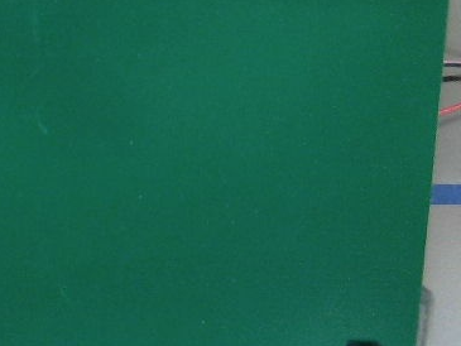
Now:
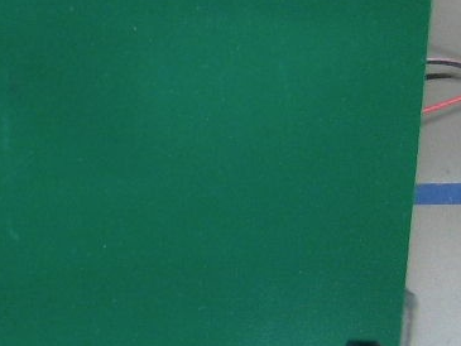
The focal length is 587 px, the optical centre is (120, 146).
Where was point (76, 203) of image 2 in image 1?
[102, 202]
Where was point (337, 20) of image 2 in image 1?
[356, 25]
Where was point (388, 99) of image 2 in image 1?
[405, 101]
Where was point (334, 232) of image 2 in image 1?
[351, 231]
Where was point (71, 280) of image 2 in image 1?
[97, 276]
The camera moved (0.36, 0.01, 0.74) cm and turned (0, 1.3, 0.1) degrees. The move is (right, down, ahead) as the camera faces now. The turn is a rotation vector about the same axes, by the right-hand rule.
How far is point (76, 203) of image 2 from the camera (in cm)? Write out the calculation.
Match in image 1: (102, 202)
Lens distortion: small
With the camera's turn undone = (102, 202) rotated by (0, -1.3, -0.1) degrees = (89, 202)
Shift in x = 89 - 76 = 13 px
Pixels from centre = 89 - 120 = -31 px
Depth = (focal length · move right - pixels from centre · move ahead) / shift = (587 · 0.36 - (-31) · 0.74) / 13 = (211.32 - (-22.94)) / 13 = 234.26 / 13 = 18.0 cm
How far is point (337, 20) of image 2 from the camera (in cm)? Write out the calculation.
Match in image 1: (356, 25)
Lens distortion: small
With the camera's turn undone = (356, 25) rotated by (0, -1.3, -0.1) degrees = (340, 26)
Shift in y = 26 - 20 = 6 px, too small to triangulate
Depth ≈ 18.1 cm
